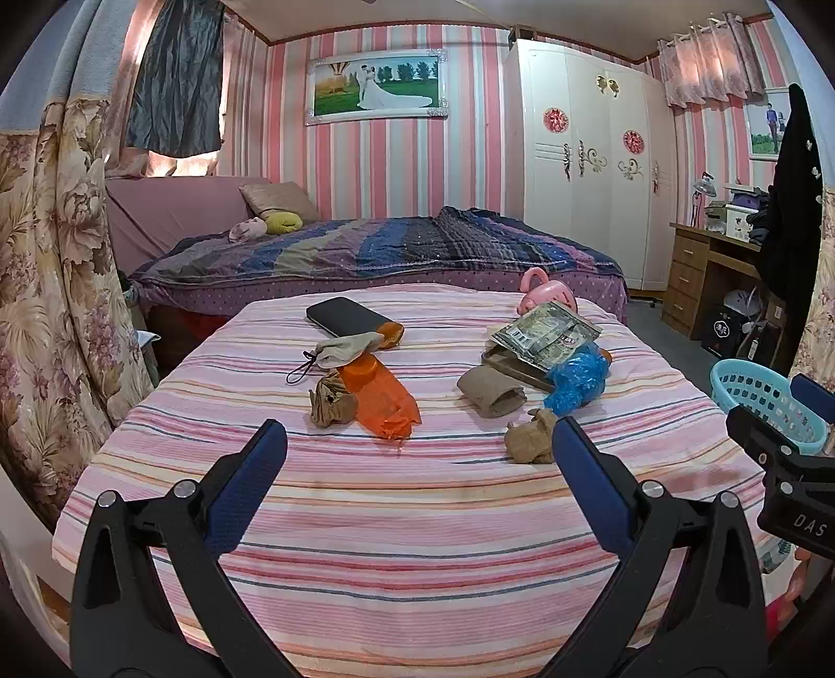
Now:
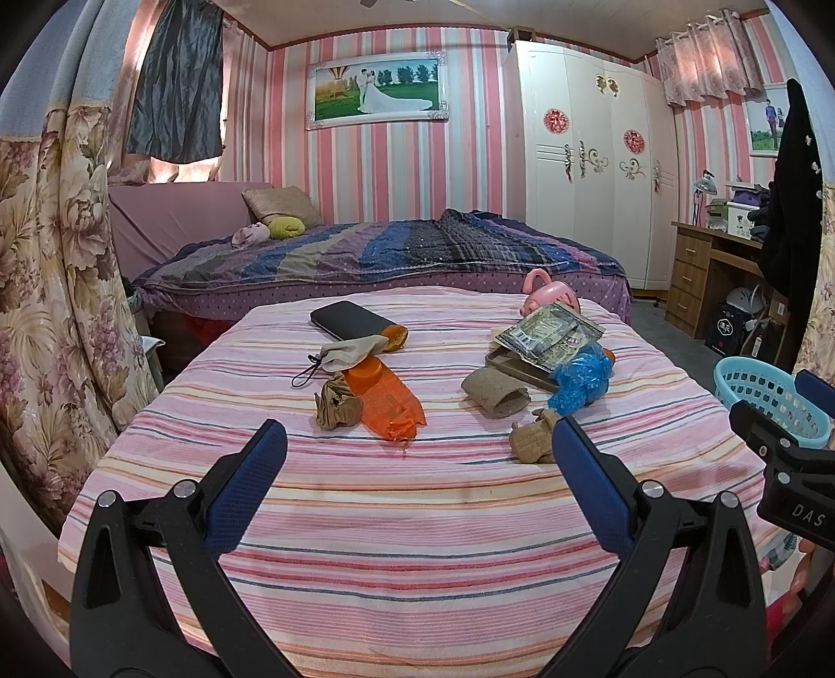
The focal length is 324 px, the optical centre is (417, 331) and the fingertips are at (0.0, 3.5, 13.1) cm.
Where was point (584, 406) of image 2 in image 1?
[580, 406]
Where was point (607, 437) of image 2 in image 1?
[603, 437]
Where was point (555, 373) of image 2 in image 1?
[551, 372]
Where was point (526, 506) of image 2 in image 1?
[521, 506]
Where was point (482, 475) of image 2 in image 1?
[477, 475]
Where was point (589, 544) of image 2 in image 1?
[584, 545]
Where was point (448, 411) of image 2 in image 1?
[443, 409]
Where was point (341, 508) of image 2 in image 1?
[336, 506]
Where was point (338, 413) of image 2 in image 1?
[332, 411]
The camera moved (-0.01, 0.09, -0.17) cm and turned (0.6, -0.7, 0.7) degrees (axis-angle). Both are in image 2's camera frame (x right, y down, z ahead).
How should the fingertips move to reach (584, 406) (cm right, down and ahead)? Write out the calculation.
Same point in image 1: (580, 406)
Lens distortion: too large to triangulate
Depth ≈ 30.0 cm
Right of the camera ≈ 17.5 cm
Down from the camera ≈ 7.8 cm
Offset = (right, down, depth) − fingertips = (17.5, 7.8, 30.0) − (0.0, 3.5, 13.1) = (17.5, 4.3, 16.9) cm
Between the fingers? no
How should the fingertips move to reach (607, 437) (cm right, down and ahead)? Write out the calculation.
Same point in image 1: (603, 437)
Lens distortion: too large to triangulate
Depth ≈ 25.3 cm
Right of the camera ≈ 17.8 cm
Down from the camera ≈ 9.9 cm
Offset = (right, down, depth) − fingertips = (17.8, 9.9, 25.3) − (0.0, 3.5, 13.1) = (17.8, 6.4, 12.2) cm
Between the fingers? no
